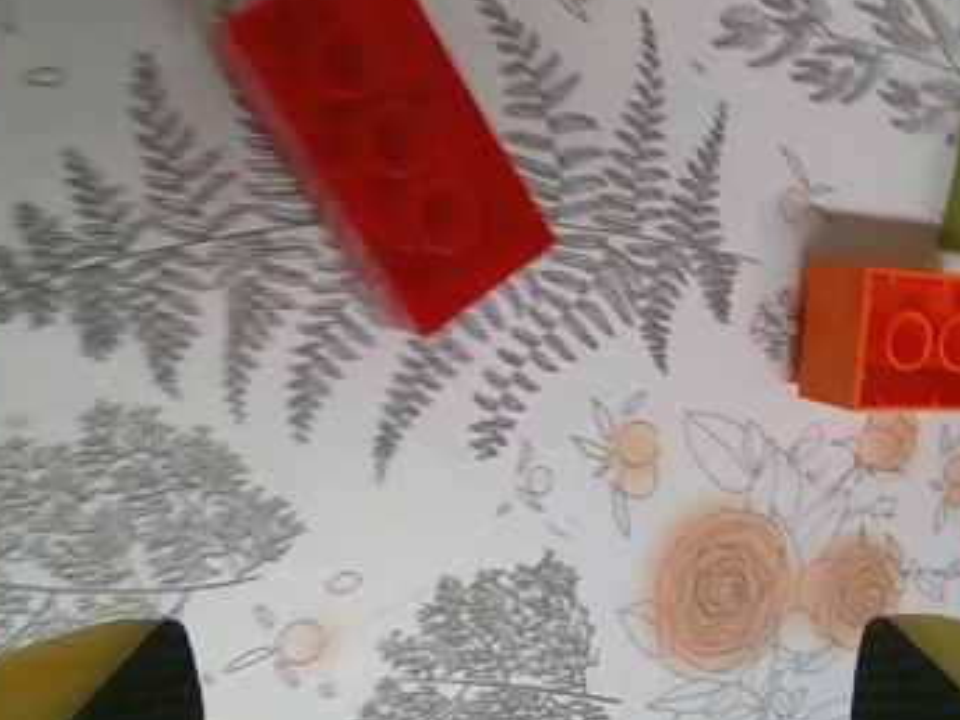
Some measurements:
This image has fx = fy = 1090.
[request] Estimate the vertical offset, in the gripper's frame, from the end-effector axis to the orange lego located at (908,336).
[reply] down: 0.048 m
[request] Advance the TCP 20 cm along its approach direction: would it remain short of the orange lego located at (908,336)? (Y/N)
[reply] N
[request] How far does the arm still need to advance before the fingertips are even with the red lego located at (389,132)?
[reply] roughly 0.110 m
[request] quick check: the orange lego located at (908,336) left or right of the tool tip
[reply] right
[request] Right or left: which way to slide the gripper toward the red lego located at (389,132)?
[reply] left
